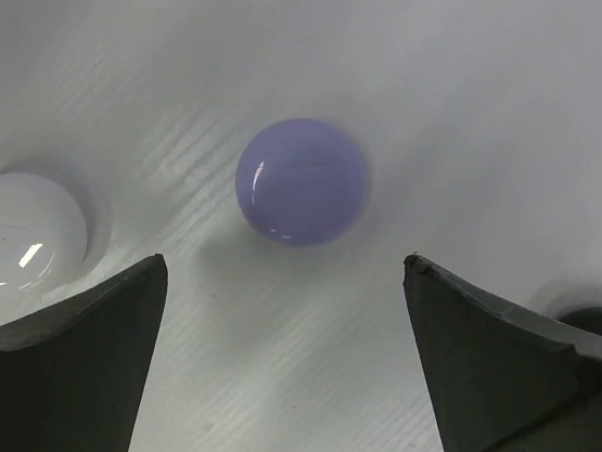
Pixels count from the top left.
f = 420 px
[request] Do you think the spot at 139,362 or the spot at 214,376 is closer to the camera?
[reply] The spot at 139,362 is in front.
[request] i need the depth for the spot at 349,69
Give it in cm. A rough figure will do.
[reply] 17 cm or so.
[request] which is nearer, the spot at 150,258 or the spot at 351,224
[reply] The spot at 150,258 is nearer the lens.
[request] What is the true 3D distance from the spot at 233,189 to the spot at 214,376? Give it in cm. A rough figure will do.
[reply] Close to 8 cm.
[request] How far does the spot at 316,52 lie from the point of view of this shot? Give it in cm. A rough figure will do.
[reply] Around 17 cm.
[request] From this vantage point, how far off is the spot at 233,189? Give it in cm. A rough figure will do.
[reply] Approximately 17 cm.
